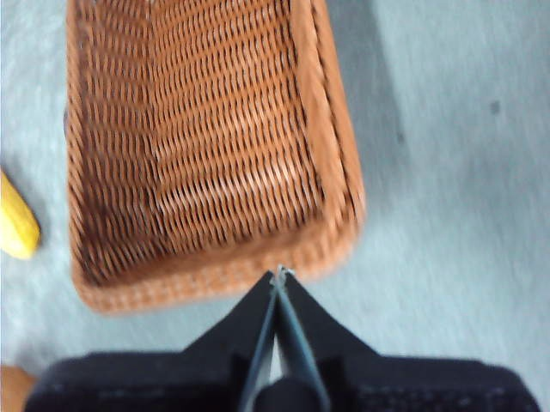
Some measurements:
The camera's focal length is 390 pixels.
The basket at [215, 171] is the target. Which way does the yellow vegetable have to move in the image to reach it, right or left?
A) left
B) right
B)

Does 30 centimeters of forward motion undershoot the basket at [215, 171], in terms of where the gripper's fingertips end up?
A) Yes
B) No
B)

